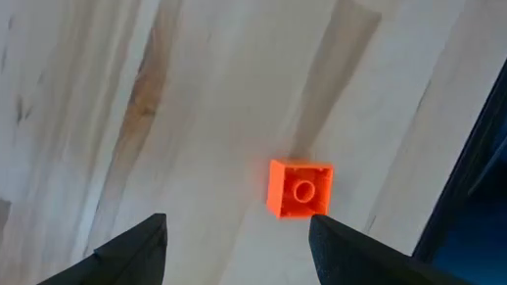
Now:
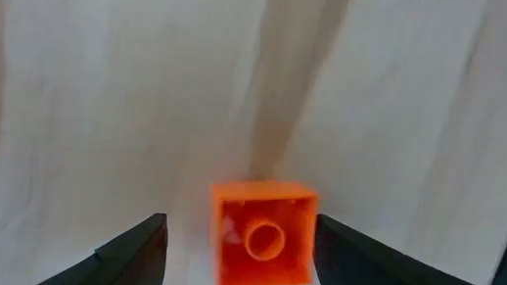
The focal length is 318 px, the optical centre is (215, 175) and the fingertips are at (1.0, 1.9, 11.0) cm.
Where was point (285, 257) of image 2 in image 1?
[313, 201]
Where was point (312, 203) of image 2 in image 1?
[330, 172]
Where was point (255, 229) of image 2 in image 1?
[299, 184]
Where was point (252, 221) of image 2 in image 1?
[297, 180]
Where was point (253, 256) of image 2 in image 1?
[298, 199]
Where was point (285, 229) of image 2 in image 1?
[315, 185]
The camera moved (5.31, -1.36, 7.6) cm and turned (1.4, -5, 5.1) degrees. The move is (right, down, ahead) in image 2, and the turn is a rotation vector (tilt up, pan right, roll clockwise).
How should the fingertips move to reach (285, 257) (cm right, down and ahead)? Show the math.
Same point in image 1: (313, 201)
Lens distortion: small
Without the rotation = (313, 201) rotated by (-1.4, 5, -5.1) degrees = (347, 199)
Shift in x = 347 - 285 = 62 px
Pixels from centre = 347 - 215 = 132 px
Depth = (focal length · move right - pixels from centre · move ahead) / shift = (318 · 5.31 - 132 · 7.6) / 62 = (1688.58 - 1003.2) / 62 = 685.38 / 62 = 11.1 cm
Right of the camera = (x - centre x) · depth / focal length = (285 - 215) · 11.1 / 318 = 2.4 cm
Down from the camera = (y - centre y) · depth / focal length = (257 - 175) · 11.1 / 318 = 2.9 cm
From the fingertips = (right, down, depth) - fingertips = (2.4, 2.9, 11.1) - (1.0, 1.9, 11.0) = (1.4, 1.0, 0.1) cm
Is that point where the fingertips would close? yes
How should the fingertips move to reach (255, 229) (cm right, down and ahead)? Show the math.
Same point in image 1: (299, 184)
Lens distortion: small
Without the rotation = (299, 184) rotated by (-1.4, 5, -5.1) degrees = (330, 183)
Shift in x = 330 - 255 = 75 px
Pixels from centre = 330 - 215 = 115 px
Depth = (focal length · move right - pixels from centre · move ahead) / shift = (318 · 5.31 - 115 · 7.6) / 75 = (1688.58 - 874) / 75 = 814.58 / 75 = 10.9 cm
Right of the camera = (x - centre x) · depth / focal length = (255 - 215) · 10.9 / 318 = 1.4 cm
Down from the camera = (y - centre y) · depth / focal length = (229 - 175) · 10.9 / 318 = 1.9 cm
From the fingertips = (right, down, depth) - fingertips = (1.4, 1.9, 10.9) - (1.0, 1.9, 11.0) = (0.4, 0.0, -0.1) cm
Is that point where the fingertips would close? yes
